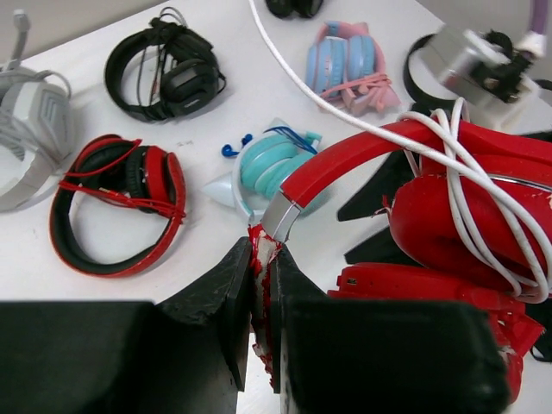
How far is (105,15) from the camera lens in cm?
60.5

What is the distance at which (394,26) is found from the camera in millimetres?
642

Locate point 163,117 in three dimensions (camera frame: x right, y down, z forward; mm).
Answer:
(-172, -141, 516)

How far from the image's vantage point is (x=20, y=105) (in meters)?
0.424

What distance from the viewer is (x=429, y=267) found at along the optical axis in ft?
0.489

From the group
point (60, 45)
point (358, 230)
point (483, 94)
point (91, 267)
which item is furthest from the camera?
point (60, 45)

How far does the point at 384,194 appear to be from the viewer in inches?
11.69

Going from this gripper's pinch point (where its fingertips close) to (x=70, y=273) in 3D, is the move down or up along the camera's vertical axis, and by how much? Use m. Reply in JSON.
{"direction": "down", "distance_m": 0.066}

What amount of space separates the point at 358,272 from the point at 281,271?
0.183ft

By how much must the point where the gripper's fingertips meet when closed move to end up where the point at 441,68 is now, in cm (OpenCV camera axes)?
(10.0, -9.7, 4.2)

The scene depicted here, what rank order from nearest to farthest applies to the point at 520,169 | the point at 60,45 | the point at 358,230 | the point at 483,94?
the point at 520,169
the point at 483,94
the point at 358,230
the point at 60,45

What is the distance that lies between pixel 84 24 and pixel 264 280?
697 millimetres

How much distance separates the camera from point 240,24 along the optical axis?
0.629 metres

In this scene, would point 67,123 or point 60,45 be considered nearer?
point 67,123

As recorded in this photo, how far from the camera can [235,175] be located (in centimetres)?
43.2

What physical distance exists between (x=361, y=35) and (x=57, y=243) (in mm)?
524

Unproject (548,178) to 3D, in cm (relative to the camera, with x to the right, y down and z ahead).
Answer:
(9.4, -1.1, 11.6)

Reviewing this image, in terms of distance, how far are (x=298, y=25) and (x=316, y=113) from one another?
0.208 m

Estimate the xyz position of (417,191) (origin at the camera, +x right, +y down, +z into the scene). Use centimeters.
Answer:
(5.8, -0.7, 13.9)

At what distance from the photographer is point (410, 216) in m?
0.142

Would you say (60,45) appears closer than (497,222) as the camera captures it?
No

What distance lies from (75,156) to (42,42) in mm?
241

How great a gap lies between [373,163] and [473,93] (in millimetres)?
330

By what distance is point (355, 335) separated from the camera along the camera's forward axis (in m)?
0.033

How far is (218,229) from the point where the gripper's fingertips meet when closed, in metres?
0.326

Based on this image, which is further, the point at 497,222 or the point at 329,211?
the point at 329,211

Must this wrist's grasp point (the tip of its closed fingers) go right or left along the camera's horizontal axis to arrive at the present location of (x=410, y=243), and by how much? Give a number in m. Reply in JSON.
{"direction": "right", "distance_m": 0.065}
